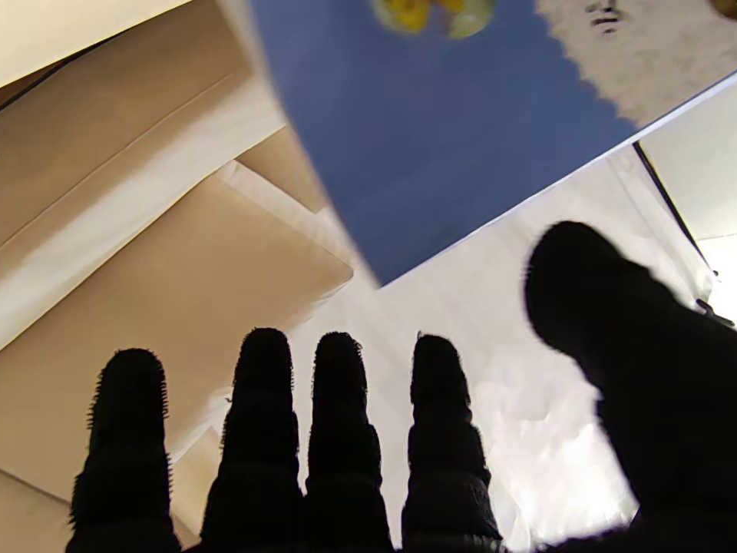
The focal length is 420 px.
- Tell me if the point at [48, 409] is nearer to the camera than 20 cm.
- No.
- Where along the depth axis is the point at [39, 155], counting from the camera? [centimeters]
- 43.7 cm.
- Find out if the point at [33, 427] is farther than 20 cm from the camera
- Yes.
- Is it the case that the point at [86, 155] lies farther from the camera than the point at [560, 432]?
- No.
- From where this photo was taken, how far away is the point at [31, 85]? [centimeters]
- 43.8 cm.
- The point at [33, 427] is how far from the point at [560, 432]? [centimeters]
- 71.7 cm.
